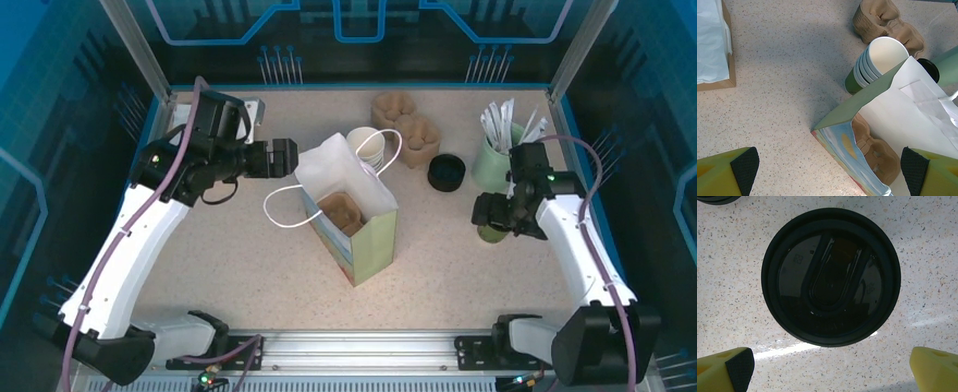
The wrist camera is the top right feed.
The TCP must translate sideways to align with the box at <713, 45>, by twenty-five centimetres left.
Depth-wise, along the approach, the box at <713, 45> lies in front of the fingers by twenty-seven centimetres.
